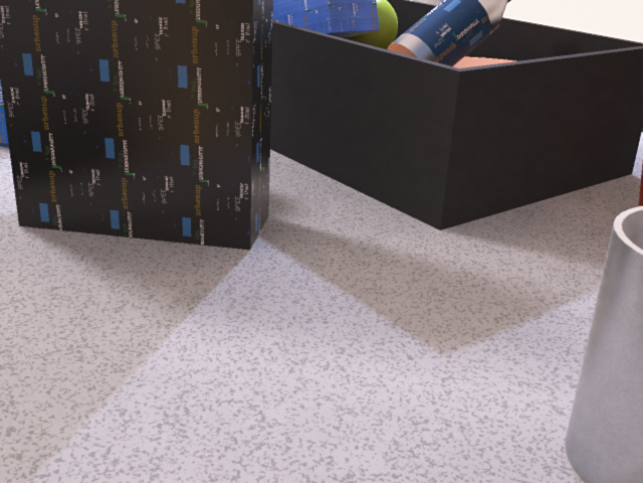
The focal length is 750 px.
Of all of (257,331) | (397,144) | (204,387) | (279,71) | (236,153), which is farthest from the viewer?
(279,71)

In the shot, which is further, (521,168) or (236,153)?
(521,168)

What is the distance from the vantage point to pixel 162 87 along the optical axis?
48.3cm

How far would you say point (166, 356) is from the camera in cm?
39.7

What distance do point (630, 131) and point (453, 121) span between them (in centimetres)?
24.3

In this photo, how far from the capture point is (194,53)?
47.1cm

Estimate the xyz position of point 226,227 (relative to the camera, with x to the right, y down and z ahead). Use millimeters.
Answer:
(-65, -9, 517)

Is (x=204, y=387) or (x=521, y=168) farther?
(x=521, y=168)

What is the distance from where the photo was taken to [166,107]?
1.601ft

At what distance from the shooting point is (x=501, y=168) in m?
0.590

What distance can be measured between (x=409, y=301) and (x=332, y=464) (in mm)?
159

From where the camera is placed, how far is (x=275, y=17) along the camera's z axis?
764mm

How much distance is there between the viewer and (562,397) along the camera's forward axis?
1.249 feet

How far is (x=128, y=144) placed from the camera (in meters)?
0.502

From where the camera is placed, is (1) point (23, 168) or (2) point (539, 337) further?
(1) point (23, 168)

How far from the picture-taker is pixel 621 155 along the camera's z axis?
694 millimetres

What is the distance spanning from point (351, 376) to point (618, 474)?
0.446ft

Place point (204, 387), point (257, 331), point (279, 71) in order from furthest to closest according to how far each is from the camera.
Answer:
point (279, 71)
point (257, 331)
point (204, 387)

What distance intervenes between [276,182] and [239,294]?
20.4 cm

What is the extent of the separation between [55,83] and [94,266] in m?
0.122

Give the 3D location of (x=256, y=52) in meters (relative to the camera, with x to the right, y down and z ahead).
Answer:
(-0.041, -0.120, 0.478)

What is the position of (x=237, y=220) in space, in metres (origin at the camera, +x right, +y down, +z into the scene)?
(-0.057, -0.014, 0.514)

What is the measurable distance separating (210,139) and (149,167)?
0.160 ft
